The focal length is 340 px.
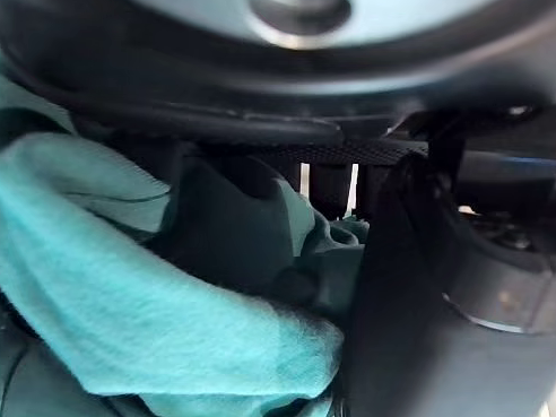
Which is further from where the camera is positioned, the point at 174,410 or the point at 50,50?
the point at 174,410

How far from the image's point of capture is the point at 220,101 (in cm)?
5.4

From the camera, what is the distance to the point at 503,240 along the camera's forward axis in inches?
1.75

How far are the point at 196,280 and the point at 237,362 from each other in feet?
0.06

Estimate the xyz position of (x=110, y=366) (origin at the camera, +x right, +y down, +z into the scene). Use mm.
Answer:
(-31, 30, 65)

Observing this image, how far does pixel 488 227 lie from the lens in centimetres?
4.8

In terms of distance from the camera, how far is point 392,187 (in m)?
0.06

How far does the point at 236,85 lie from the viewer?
51 millimetres

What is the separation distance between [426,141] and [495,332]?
36 millimetres

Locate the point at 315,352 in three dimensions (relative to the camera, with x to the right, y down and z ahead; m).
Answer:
(0.008, 0.031, 0.070)

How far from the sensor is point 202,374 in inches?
2.59

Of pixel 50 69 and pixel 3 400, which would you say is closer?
pixel 50 69

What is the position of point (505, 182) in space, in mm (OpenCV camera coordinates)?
(36, -4, 51)

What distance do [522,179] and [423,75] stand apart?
0.02 m

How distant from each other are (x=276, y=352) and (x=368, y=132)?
0.153 ft

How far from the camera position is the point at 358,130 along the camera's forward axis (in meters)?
0.06

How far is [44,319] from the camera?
0.06 meters

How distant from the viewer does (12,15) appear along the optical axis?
0.05 meters

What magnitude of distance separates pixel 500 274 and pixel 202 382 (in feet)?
0.19
